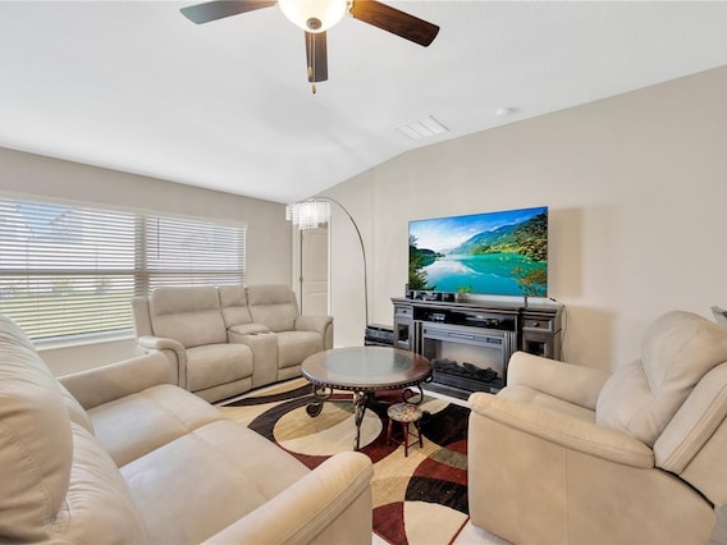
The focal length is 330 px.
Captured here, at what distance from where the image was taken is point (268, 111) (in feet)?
9.96

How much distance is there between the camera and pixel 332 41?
7.40 ft

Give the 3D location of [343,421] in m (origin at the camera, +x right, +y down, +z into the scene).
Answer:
(-0.15, 1.16, 2.54)

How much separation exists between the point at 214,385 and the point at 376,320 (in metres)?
2.22

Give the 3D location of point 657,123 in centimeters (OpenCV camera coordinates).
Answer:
(242, -123, 264)

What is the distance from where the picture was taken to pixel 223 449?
4.31 ft

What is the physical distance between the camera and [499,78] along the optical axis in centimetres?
262

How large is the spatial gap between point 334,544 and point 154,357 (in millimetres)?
1728

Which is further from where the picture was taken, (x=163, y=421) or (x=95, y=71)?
(x=95, y=71)

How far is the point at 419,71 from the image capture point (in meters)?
2.53

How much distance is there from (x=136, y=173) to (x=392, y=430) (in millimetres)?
3909

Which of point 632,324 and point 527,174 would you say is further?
point 527,174

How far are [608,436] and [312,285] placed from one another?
4.55 meters

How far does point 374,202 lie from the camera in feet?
14.9

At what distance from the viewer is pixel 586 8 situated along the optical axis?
76.3 inches

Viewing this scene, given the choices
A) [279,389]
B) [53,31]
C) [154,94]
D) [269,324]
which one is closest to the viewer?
[53,31]

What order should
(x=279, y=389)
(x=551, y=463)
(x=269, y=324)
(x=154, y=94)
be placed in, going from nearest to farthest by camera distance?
1. (x=551, y=463)
2. (x=154, y=94)
3. (x=279, y=389)
4. (x=269, y=324)

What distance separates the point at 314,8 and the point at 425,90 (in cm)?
172

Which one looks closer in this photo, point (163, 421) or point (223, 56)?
point (163, 421)

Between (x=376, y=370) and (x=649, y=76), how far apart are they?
10.3 feet

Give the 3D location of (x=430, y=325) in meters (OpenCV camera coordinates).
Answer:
(0.72, 0.56, 3.44)

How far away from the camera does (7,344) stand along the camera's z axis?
0.97 metres

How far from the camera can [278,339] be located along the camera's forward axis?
11.4ft
